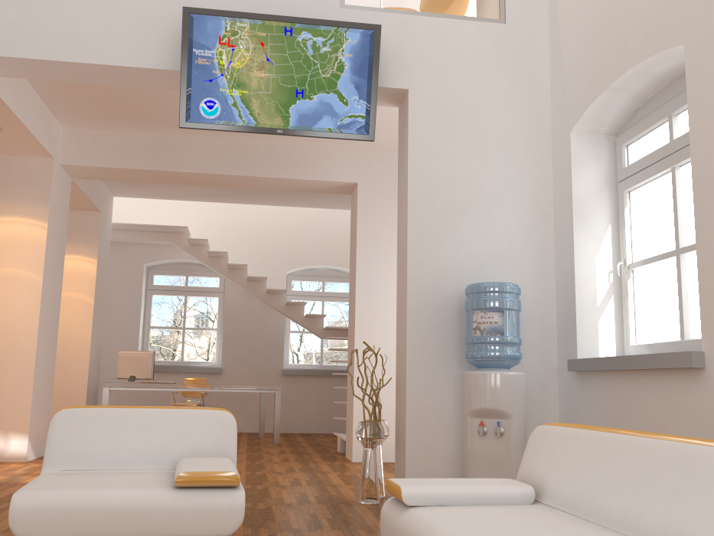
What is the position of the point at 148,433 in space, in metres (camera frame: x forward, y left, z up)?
(3.34, 1.04, -0.82)

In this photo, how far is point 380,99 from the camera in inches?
209

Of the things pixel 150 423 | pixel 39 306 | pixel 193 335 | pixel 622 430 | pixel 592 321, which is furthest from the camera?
pixel 193 335

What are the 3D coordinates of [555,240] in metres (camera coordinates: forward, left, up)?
(5.08, -1.47, 0.20)

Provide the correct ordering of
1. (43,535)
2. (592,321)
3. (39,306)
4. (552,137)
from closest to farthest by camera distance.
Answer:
1. (43,535)
2. (592,321)
3. (552,137)
4. (39,306)

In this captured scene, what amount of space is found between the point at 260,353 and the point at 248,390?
208cm

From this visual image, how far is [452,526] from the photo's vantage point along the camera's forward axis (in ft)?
7.08

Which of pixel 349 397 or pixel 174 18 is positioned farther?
pixel 349 397

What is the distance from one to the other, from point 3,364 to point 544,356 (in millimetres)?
4994

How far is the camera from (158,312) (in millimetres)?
12811

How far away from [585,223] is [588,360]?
1.02 meters

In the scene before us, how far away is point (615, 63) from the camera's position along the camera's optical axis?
4339mm

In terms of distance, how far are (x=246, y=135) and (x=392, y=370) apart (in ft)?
9.67

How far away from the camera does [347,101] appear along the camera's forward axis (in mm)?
4887

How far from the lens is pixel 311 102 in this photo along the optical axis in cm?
485

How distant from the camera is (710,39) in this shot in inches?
135

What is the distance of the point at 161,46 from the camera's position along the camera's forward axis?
4.87 meters

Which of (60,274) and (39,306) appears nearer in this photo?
(39,306)

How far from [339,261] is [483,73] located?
6411mm

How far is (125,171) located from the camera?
7.22m

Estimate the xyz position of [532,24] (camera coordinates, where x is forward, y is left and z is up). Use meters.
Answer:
(5.36, -1.37, 1.90)

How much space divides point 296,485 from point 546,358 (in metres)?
2.17
